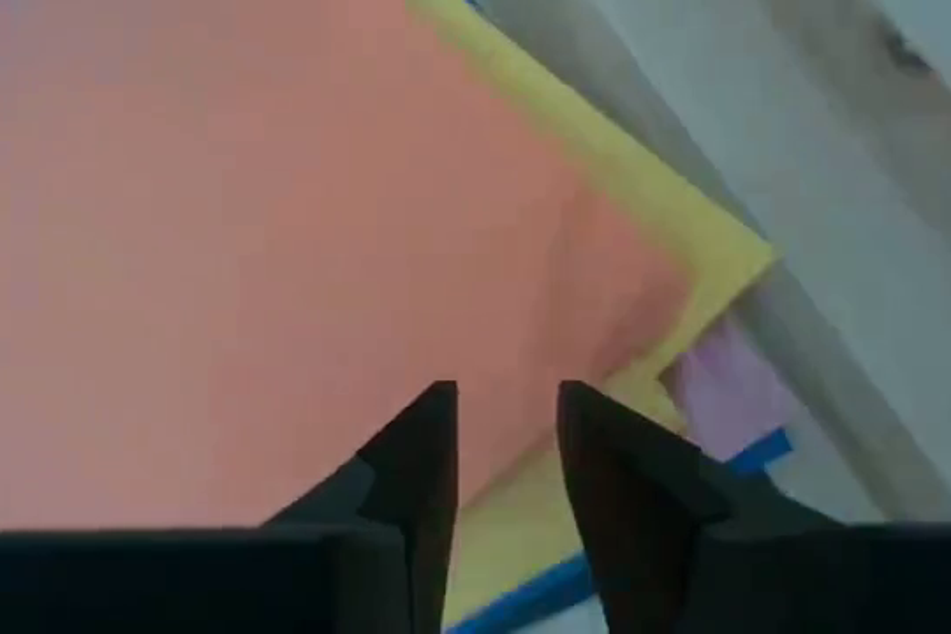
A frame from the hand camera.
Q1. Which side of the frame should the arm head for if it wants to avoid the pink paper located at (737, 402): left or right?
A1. left

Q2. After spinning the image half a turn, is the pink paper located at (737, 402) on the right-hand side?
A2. no

